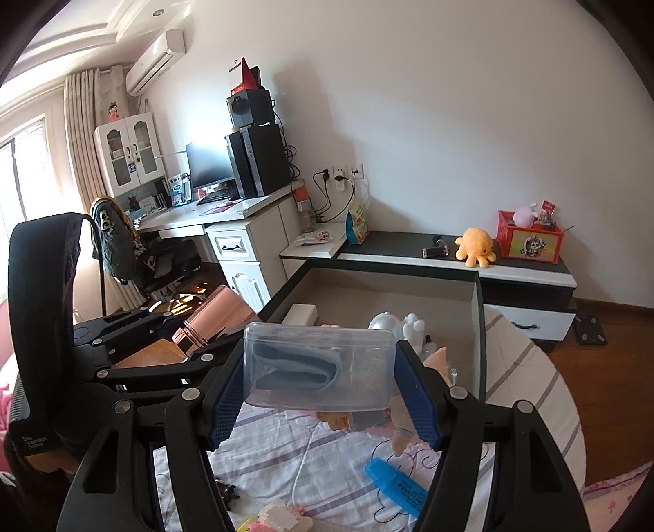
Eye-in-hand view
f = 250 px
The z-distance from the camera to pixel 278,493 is 17.2 centimeters.
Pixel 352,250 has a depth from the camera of 125.0 centimeters.
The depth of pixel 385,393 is 10.1 centimeters.
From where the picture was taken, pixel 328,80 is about 102.1 centimeters away.
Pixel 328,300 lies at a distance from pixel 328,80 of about 125.1 centimeters.
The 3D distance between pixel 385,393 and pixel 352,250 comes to 117.2 centimeters.
